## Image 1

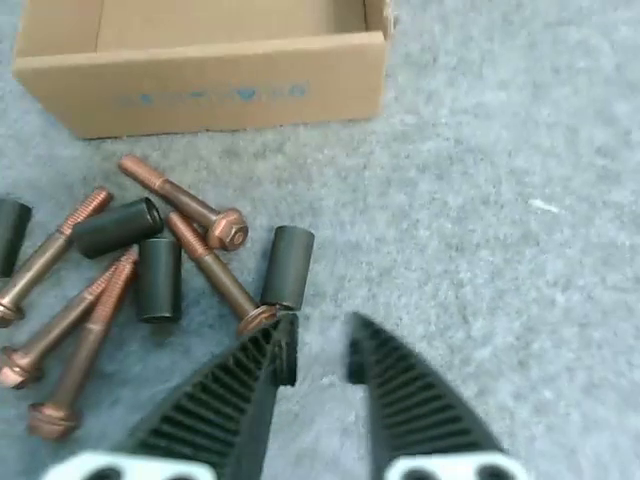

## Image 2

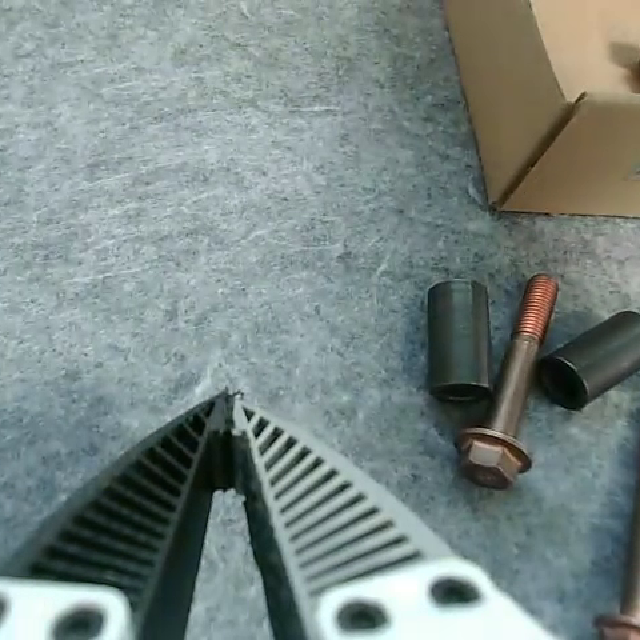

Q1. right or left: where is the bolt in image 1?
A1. Left.

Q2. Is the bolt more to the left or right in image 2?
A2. Right.

